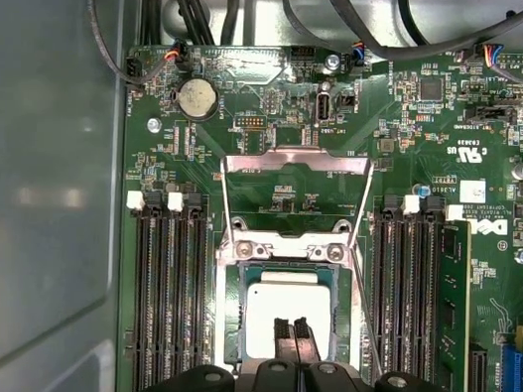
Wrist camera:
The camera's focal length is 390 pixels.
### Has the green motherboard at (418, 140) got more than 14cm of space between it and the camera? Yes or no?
Yes

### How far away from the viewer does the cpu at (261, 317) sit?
20.4cm, roughly.

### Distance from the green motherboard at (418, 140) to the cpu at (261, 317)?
About 12.5cm apart.

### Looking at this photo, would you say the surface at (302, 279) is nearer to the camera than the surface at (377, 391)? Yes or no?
No

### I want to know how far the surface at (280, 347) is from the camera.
13.8cm or so.

